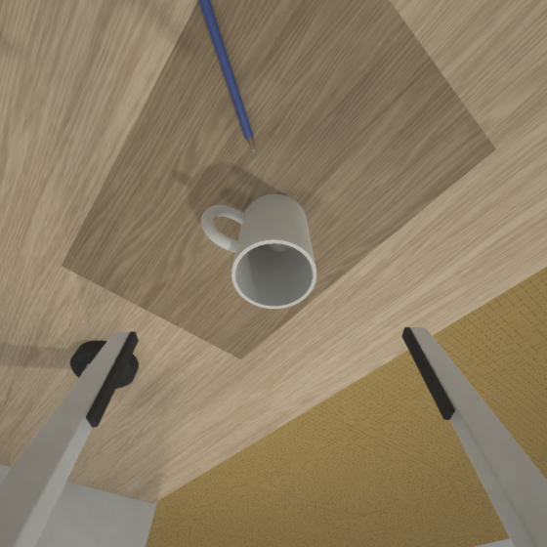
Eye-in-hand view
- What depth would a depth sensor at the camera report for the mug at [272, 263]?
- ~31.5 centimeters
- Of the pen at [227, 69] and the spot at [313, 430], which sits deeper in the scene?
- the spot at [313, 430]
- Which is farther out, the spot at [343, 398] or the spot at [229, 119]?
- the spot at [343, 398]
- Which is nearer in depth, the spot at [138, 267] or the spot at [320, 79]?
- the spot at [320, 79]
- i need the depth for the spot at [29, 365]
- ~45.9 centimeters
- what is distance of the spot at [236, 374] to the camera
- ~46.9 centimeters
